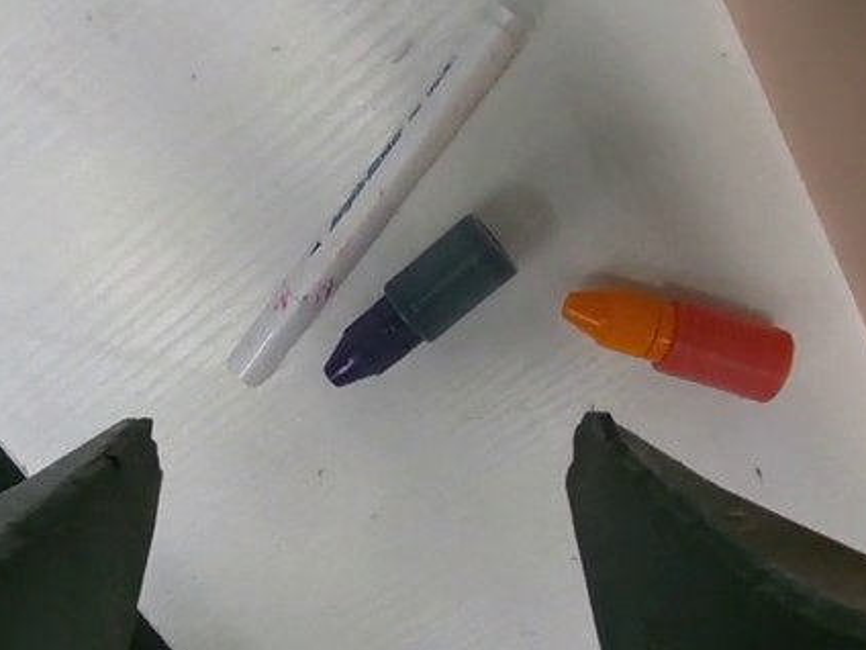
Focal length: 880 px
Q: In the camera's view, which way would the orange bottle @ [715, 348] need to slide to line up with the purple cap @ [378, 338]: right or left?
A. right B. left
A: B. left
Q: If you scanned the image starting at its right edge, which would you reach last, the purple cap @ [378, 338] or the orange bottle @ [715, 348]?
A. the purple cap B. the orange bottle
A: A. the purple cap
